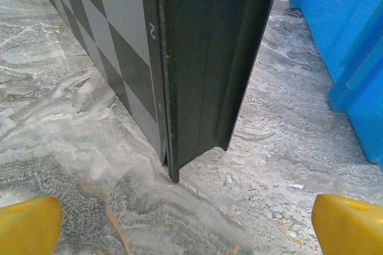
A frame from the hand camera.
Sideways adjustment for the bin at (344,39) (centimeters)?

11.5cm to the right

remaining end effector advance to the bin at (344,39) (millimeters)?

117mm

